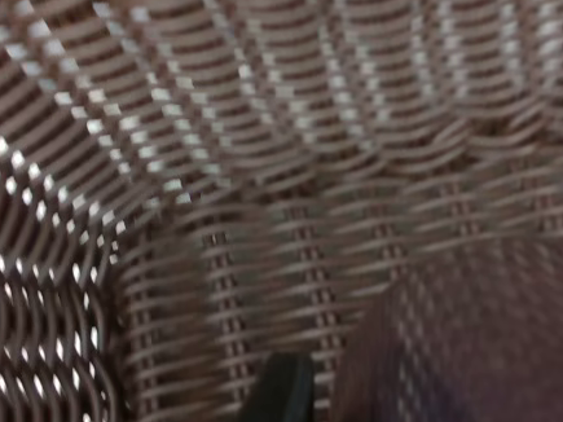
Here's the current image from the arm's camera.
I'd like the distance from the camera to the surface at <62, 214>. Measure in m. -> 0.205 meters from the camera.
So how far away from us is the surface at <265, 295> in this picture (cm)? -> 20.8 centimeters from the camera.
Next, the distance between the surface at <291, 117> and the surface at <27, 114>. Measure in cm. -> About 6.1 centimeters apart.
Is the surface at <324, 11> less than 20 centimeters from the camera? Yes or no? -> yes
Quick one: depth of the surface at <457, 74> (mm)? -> The depth is 185 millimeters.
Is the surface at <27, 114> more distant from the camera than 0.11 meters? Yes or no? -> yes
